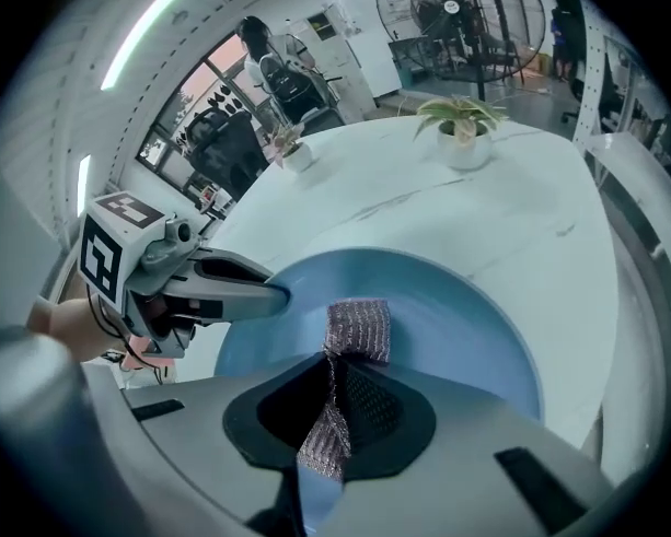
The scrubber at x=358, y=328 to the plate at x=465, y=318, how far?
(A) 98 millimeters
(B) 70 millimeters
(B)
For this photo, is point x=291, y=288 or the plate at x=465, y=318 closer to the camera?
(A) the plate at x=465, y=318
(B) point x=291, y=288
(A)
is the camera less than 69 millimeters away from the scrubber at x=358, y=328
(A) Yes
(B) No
(B)
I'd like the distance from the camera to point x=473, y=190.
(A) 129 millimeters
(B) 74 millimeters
(A)
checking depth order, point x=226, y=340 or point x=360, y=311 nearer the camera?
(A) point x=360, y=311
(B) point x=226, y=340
(A)
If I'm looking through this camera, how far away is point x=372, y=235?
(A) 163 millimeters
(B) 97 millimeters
(A)
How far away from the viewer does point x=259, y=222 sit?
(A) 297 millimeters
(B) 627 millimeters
(A)
